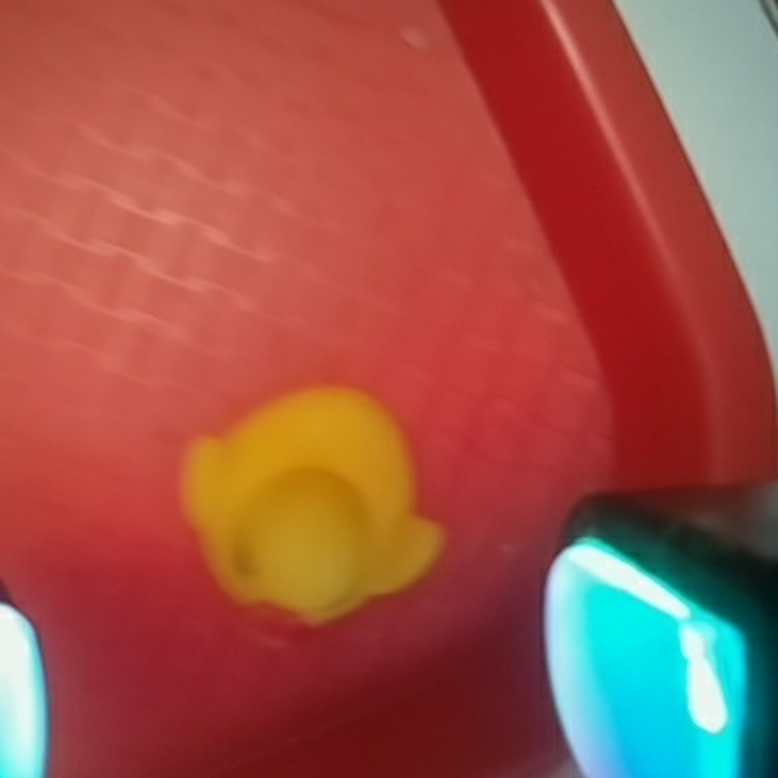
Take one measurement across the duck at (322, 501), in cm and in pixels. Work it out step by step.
Physical size ≈ 3.7 cm
Opposite edges: (204, 552), (412, 463)
Size in the image = √((412 − 204)² + (552 − 463)²) = 226 px
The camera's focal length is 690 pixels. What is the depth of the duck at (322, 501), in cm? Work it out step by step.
Distance = focal length × physical size ÷ size in the image = 690 × 3.7 ÷ 226 = 11.3 cm
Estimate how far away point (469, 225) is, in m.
0.114
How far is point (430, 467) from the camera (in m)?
0.113
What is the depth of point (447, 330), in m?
0.114
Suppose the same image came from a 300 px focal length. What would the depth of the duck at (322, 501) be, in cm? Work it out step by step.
Distance = focal length × physical size ÷ size in the image = 300 × 3.7 ÷ 226 = 4.9 cm
